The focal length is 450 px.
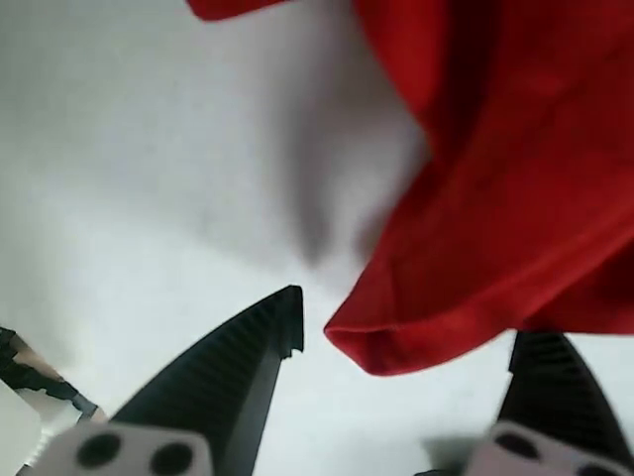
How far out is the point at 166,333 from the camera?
161mm

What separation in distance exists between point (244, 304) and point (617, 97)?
11.0cm

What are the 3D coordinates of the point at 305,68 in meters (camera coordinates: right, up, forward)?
(-0.005, 0.037, 0.098)

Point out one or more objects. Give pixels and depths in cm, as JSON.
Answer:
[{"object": "red shirt", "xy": [515, 198], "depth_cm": 9.4}]

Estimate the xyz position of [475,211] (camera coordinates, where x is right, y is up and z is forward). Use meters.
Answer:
(0.033, 0.006, 0.098)

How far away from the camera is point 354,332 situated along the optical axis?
122 millimetres

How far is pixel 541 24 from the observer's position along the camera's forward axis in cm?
7.9

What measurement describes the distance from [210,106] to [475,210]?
2.65 inches

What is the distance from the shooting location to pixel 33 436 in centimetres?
18.2

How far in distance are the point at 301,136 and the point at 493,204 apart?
46 mm

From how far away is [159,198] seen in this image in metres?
0.129

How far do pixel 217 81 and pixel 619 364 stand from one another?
0.402 ft

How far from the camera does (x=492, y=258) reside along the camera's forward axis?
3.94 inches

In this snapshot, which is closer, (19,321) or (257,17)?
(257,17)

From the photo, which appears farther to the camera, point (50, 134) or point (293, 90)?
point (50, 134)

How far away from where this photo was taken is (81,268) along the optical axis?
0.155 meters

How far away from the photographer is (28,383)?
21.2cm

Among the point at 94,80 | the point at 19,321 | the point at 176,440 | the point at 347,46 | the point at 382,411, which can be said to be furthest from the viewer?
the point at 19,321
